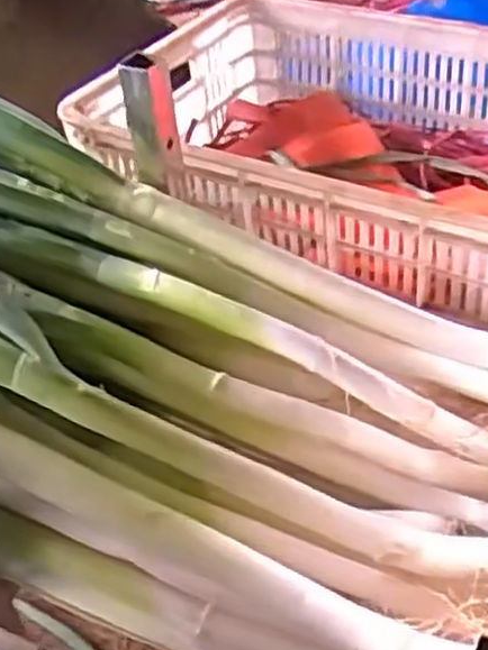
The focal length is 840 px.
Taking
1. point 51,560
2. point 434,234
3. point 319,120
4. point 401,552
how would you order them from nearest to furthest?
point 401,552 → point 51,560 → point 434,234 → point 319,120

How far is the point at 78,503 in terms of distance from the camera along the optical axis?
474 millimetres

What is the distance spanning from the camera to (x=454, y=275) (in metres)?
0.673

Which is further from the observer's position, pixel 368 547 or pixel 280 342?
pixel 280 342

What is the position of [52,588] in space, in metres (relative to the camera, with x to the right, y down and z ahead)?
(-0.117, 0.162, 0.532)

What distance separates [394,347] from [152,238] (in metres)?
0.181

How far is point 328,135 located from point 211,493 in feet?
1.802

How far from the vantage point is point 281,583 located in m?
0.441

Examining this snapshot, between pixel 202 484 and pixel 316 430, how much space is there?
79 mm

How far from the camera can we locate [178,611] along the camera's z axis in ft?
1.618

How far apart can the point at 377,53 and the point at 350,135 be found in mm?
101

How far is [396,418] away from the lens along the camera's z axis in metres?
0.517

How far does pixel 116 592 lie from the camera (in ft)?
1.670

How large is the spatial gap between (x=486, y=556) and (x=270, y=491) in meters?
0.123

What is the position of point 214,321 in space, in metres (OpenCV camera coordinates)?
(-0.019, -0.002, 0.537)

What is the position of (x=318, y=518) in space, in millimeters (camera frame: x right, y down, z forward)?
(43, 110, 481)

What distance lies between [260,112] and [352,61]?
0.400 feet

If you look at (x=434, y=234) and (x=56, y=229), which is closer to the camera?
(x=56, y=229)

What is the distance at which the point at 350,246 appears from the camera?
71.6cm

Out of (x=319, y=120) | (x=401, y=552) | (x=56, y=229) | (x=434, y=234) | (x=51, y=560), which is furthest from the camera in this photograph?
(x=319, y=120)

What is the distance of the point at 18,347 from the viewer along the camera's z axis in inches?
19.56

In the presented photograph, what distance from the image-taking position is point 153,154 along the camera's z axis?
60.9cm

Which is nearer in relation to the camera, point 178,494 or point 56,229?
point 178,494
